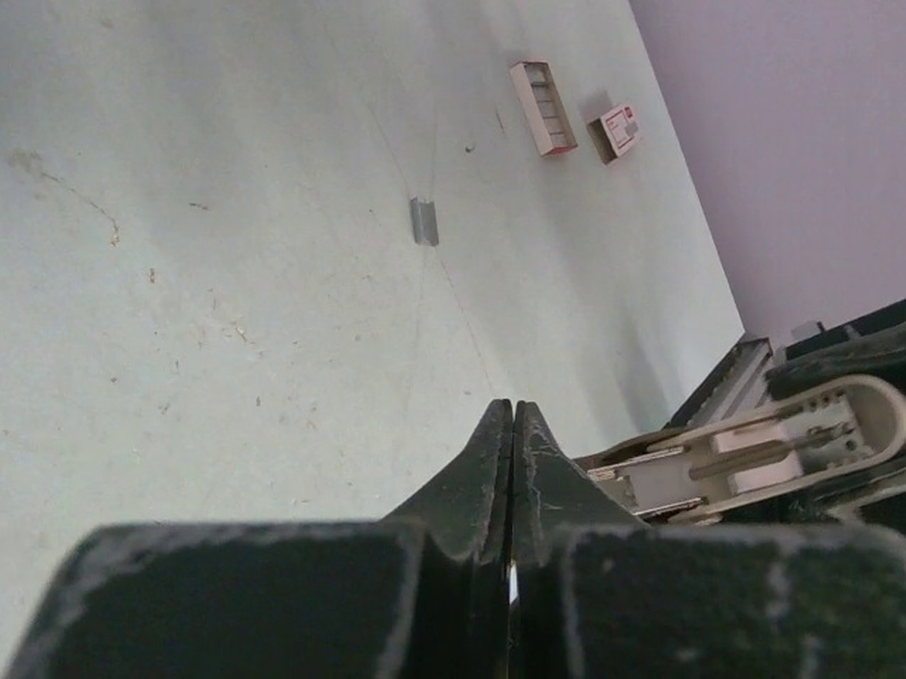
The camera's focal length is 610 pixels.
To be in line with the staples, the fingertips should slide 0.052 meters left.
